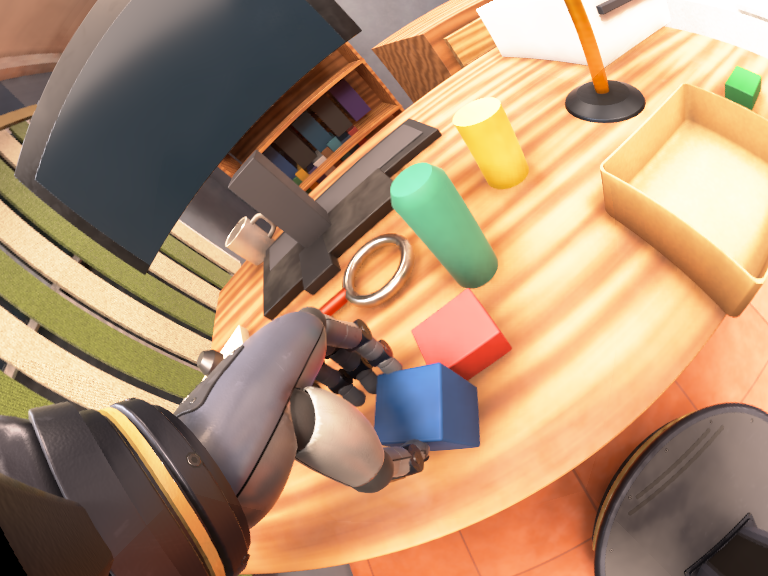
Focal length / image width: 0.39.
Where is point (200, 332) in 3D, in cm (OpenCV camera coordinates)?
(-79.2, 19.2, 111.1)

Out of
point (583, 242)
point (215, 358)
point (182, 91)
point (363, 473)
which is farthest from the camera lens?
point (182, 91)

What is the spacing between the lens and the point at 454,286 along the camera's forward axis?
290mm

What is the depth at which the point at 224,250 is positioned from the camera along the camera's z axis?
1663 mm

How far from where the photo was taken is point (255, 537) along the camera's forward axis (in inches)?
10.36

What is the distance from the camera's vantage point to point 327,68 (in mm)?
1551

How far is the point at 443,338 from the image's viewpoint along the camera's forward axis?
222 millimetres

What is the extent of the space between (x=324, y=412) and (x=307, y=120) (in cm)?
184.6

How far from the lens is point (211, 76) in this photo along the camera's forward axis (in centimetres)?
27.6

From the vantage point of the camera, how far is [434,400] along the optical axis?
0.168m

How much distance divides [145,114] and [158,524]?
1.527ft

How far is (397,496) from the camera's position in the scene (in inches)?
8.30

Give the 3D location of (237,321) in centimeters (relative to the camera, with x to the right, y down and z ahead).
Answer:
(-31.0, 7.1, 57.8)

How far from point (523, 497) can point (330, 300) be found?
303 millimetres

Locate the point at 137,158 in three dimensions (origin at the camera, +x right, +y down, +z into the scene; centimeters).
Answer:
(-35.6, -18.7, 29.8)

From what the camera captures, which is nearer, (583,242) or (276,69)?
(583,242)

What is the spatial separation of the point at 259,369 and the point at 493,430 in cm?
18.4

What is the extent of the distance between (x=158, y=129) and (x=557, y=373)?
1.751 ft

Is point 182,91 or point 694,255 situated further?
point 182,91

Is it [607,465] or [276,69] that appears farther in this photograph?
[607,465]

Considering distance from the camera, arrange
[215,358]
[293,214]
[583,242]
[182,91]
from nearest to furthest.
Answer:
[583,242], [215,358], [182,91], [293,214]

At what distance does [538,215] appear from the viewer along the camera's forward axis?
0.875 feet

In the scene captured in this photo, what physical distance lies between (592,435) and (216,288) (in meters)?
1.470
